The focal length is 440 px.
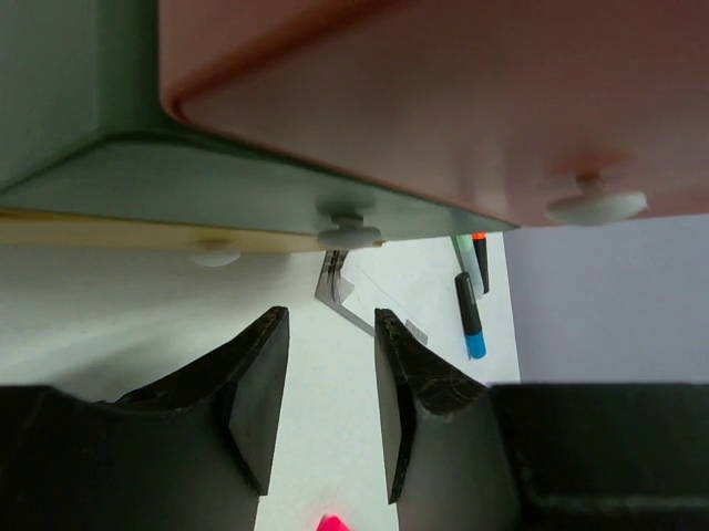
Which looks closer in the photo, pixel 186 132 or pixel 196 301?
pixel 186 132

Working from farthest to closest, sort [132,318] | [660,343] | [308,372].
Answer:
[660,343], [308,372], [132,318]

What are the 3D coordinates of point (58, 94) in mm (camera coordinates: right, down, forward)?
(-42, -26, 63)

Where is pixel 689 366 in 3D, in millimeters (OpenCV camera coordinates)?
(495, 140, 620)

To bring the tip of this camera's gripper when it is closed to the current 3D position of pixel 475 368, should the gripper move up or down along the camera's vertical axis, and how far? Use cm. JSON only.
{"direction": "down", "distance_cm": 10.9}

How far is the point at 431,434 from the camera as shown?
5.7 centimetres

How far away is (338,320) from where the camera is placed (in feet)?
1.069

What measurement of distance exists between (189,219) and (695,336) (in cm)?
73.4

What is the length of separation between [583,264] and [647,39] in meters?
0.715

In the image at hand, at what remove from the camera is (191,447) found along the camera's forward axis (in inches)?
2.41

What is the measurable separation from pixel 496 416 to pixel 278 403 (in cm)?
10.4

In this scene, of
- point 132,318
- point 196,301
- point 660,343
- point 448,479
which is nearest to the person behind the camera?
point 448,479

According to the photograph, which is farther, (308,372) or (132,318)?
(308,372)

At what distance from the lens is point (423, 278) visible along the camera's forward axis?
438 millimetres

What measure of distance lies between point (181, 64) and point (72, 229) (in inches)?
4.11

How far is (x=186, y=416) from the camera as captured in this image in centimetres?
6.0

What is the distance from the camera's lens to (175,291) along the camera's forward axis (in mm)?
218

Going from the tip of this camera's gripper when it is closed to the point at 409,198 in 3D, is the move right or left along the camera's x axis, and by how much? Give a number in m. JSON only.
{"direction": "right", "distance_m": 0.022}

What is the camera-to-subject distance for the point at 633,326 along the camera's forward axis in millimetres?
650

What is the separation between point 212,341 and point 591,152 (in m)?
0.203

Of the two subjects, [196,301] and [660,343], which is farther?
[660,343]

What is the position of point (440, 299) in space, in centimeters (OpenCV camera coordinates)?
(10.2, 3.2, 47.3)

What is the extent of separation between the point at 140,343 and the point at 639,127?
203 millimetres

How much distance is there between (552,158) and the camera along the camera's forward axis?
0.084 meters

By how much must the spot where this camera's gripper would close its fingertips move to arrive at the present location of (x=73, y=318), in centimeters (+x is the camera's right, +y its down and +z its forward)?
(-10.8, 0.3, 2.9)

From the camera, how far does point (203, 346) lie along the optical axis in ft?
0.751

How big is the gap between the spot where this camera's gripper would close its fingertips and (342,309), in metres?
0.174
